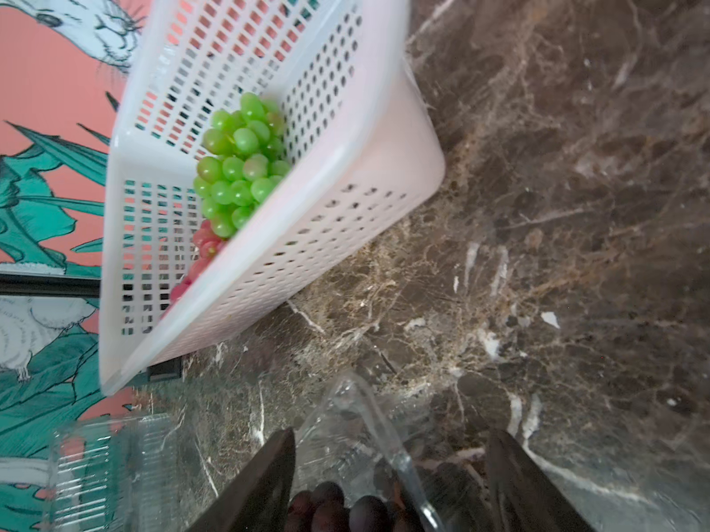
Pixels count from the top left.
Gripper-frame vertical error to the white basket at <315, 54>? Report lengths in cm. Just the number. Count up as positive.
13.2

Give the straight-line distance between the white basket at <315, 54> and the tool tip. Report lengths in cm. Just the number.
29.5

